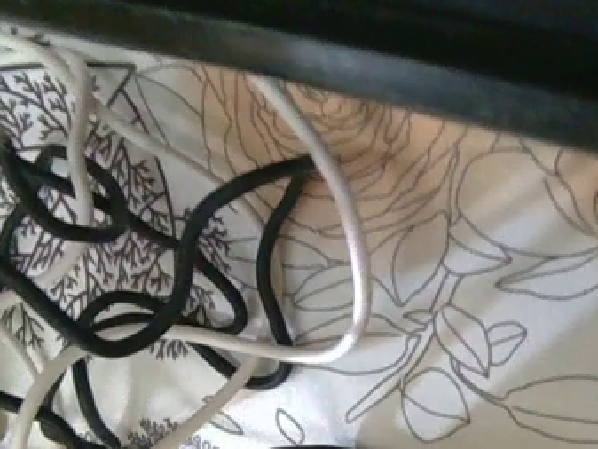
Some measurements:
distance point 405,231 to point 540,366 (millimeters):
22
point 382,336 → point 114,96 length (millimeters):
48
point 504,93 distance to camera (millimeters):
42
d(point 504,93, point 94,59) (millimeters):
69
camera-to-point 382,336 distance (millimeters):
86
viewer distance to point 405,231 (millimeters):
83
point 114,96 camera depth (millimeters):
97
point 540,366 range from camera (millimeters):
78
